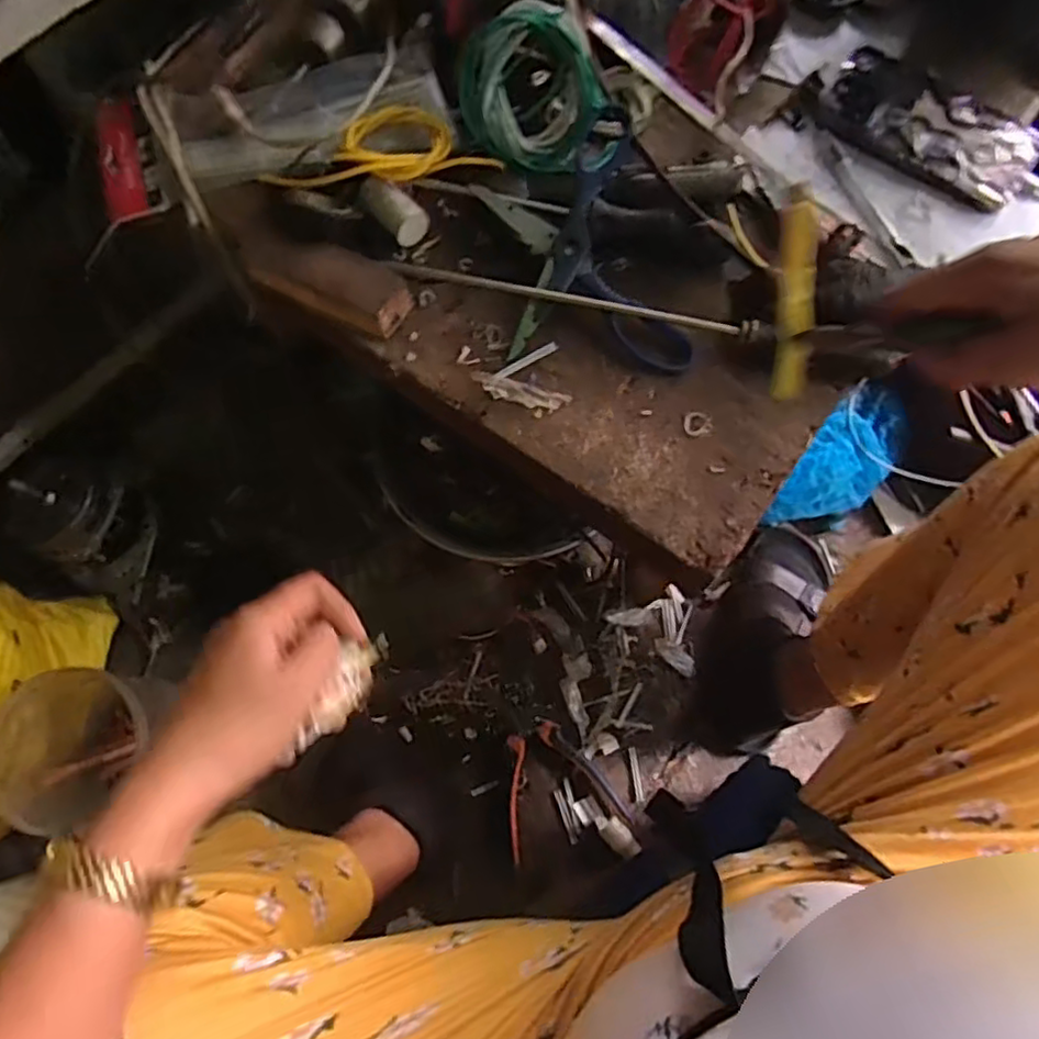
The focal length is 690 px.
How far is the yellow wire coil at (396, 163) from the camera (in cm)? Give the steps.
Opposite edges: (259, 177), (503, 164)
Real span across the view ≈ 18.5 cm
Span in the image = √((503 - 259)² + (177 - 164)²) = 244 px
Depth = focal length × real span / span in the image = 690 × 18.5 / 244 = 52.3 cm
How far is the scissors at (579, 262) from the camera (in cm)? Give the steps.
Opposite edges: (622, 111), (622, 352)
Real span across the view ≈ 18.0 cm
Span in the image = 352 - 111 = 241 px
Depth = focal length × real span / span in the image = 690 × 18.0 / 241 = 51.5 cm
